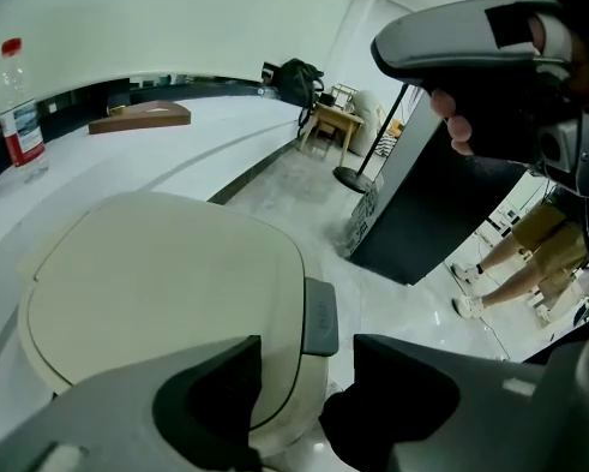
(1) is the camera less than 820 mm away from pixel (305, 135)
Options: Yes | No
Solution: No
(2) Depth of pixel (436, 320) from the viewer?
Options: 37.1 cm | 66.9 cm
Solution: 66.9 cm
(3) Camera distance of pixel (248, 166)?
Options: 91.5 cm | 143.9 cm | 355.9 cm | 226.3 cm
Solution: 91.5 cm
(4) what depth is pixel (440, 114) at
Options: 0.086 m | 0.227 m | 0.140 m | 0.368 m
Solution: 0.086 m
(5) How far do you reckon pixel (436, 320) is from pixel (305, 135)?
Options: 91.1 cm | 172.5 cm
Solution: 172.5 cm
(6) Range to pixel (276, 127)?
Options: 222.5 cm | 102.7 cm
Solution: 102.7 cm
